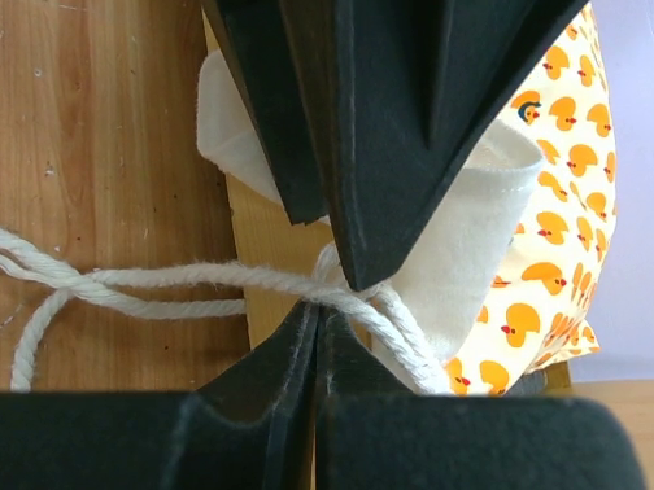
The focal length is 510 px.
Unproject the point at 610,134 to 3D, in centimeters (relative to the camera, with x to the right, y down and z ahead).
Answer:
(13.9, -5.4, 24.1)

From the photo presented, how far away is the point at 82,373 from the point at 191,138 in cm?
12.6

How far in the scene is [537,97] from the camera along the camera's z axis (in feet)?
0.739

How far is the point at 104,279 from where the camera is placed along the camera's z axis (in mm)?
194

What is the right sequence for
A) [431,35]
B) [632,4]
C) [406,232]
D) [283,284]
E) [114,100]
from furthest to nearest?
[632,4] → [114,100] → [283,284] → [406,232] → [431,35]

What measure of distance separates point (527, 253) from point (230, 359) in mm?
147

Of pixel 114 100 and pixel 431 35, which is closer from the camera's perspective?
pixel 431 35

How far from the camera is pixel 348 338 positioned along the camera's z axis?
0.105m

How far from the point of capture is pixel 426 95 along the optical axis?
0.307 feet

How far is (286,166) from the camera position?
5.63 inches

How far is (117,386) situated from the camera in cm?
19.7

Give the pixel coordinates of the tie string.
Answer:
[190, 274]

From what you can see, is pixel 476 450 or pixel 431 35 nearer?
pixel 476 450

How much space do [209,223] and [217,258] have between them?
0.018 metres

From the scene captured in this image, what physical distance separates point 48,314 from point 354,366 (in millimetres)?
136

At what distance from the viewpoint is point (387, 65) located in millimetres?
88

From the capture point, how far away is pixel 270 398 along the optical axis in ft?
0.242

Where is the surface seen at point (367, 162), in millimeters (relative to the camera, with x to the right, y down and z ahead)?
(8, -16, 98)
